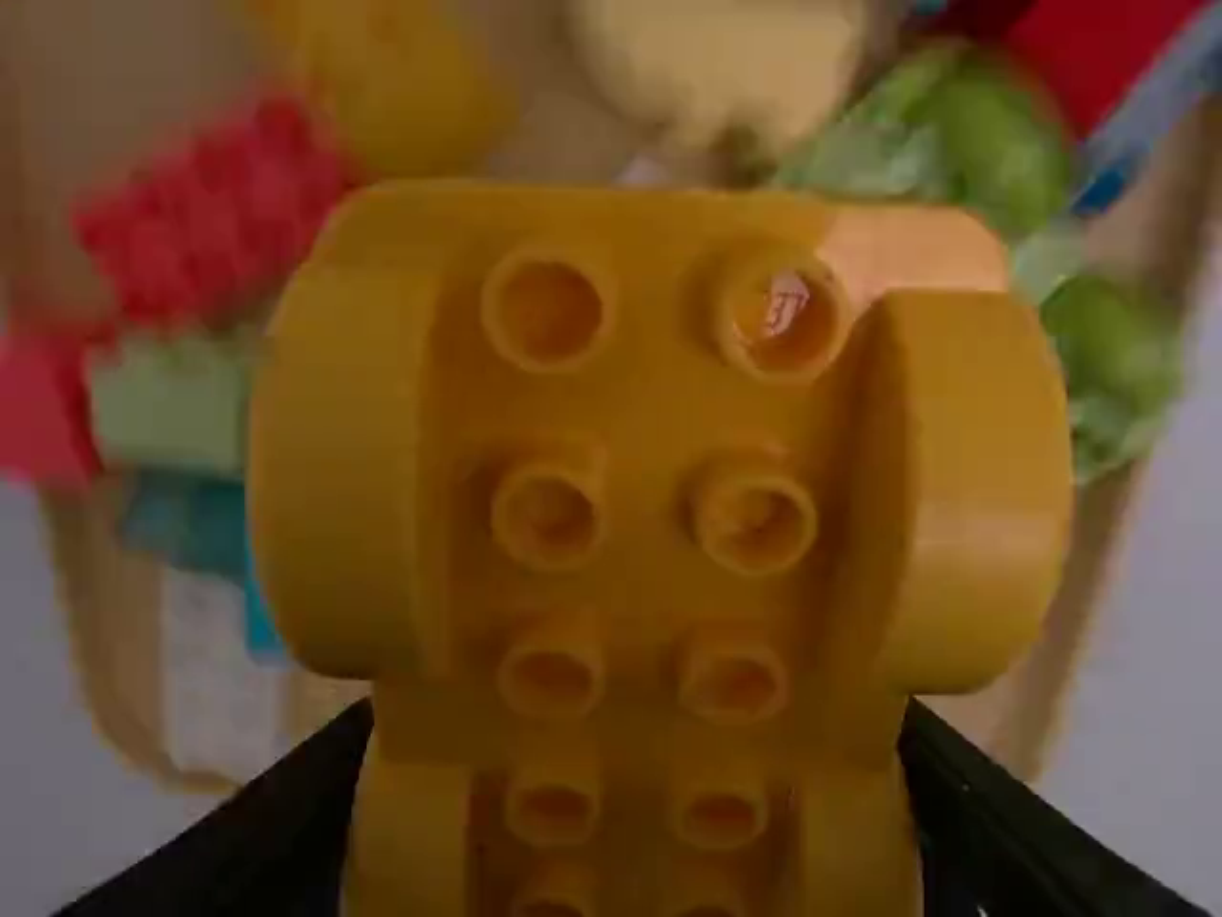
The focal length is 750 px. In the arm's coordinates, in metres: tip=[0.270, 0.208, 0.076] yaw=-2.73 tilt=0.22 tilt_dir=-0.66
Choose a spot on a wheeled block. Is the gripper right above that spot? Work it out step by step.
Wheeled block: at (648, 449)
Where the gripper would land: (631, 736)
Gap right in the image ≈ 0.004 m
Gap up in the image ≈ 0.044 m
Image right, in the arm's axes = (cos(yaw), sin(yaw)) = (cos(-2.73), sin(-2.73)) = (-0.916, -0.400)
Image up, in the arm's axes = (-sin(yaw), cos(yaw)) = (0.400, -0.916)
Move = gap right · image right + gap up · image up = 0.004 · (-0.916, -0.400) + 0.044 · (0.400, -0.916) = (0.014, -0.042) m
Goal = tip + move = (0.270, 0.208) + (0.014, -0.042) = (0.284, 0.166) m
Length of the move = √(0.014² + (-0.042)²) = 0.044 m
Lined up (within 0.02 m)? 0.044 ≥ 0.02, so no
